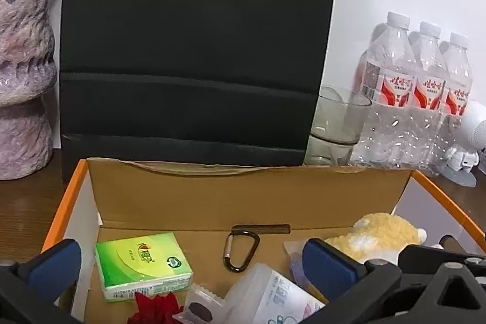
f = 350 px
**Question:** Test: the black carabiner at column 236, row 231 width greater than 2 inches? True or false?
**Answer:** False.

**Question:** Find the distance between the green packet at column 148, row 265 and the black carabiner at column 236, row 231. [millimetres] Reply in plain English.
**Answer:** distance from the green packet at column 148, row 265 to the black carabiner at column 236, row 231 is roughly 103 millimetres

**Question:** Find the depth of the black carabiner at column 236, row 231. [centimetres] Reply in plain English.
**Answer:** From the viewpoint of this photo, the black carabiner at column 236, row 231 is 31.9 centimetres away.

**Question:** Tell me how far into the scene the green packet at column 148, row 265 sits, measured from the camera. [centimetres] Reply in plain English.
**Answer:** Measured from the camera, the green packet at column 148, row 265 is 24.8 centimetres away.

